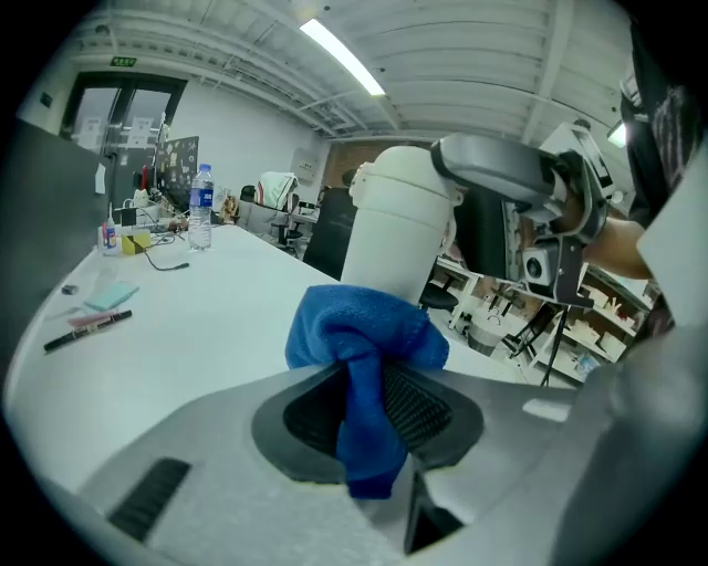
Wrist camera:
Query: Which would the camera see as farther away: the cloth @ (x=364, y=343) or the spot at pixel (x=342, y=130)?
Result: The spot at pixel (x=342, y=130) sits farther back.
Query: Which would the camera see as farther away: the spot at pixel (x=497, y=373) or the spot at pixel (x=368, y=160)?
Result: The spot at pixel (x=368, y=160) sits farther back.
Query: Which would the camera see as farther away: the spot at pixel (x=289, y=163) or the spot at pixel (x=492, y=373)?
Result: The spot at pixel (x=289, y=163) sits farther back.
